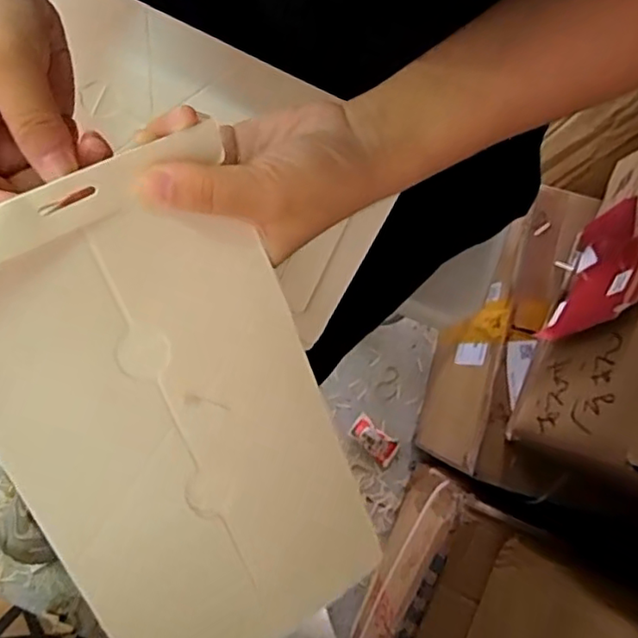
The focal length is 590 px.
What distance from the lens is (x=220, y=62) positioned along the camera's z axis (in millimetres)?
336

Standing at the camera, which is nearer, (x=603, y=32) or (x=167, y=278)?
(x=167, y=278)

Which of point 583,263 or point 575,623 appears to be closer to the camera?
point 575,623

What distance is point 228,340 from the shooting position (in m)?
0.247

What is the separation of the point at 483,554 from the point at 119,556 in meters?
0.481

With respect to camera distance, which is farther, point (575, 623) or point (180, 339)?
point (575, 623)

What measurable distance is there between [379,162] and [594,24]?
0.113 m

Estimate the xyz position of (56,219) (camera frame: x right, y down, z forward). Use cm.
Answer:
(-9.4, -3.6, 20.2)

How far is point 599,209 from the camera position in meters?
0.670

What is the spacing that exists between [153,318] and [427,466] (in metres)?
0.682

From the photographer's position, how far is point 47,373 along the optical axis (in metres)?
0.217

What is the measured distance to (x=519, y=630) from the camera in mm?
562

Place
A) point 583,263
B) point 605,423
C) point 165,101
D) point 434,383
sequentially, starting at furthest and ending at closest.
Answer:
point 434,383 > point 583,263 > point 605,423 > point 165,101

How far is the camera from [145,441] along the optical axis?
9.56 inches

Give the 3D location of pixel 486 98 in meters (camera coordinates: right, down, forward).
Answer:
(0.073, -0.098, 0.262)

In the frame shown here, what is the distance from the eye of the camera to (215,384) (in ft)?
0.816

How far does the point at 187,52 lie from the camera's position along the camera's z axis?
33.5 cm

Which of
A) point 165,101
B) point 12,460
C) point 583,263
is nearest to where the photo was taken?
point 12,460

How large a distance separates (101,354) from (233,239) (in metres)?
0.069

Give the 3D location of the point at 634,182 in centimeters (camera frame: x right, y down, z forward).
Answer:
(30.8, -13.7, 60.8)

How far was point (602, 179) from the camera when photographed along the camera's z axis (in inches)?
28.46

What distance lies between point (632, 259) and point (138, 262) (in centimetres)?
47.6

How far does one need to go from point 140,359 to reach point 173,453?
4.3 centimetres
